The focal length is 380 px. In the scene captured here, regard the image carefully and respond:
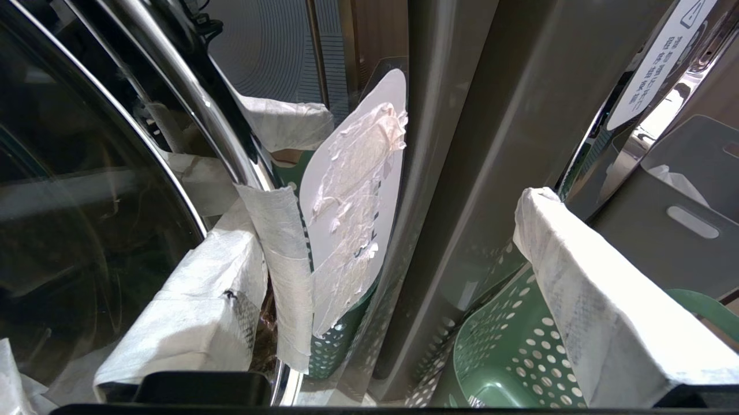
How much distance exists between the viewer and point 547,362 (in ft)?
1.664

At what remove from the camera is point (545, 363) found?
0.510 m

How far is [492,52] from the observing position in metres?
0.250

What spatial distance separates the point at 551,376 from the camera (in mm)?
509
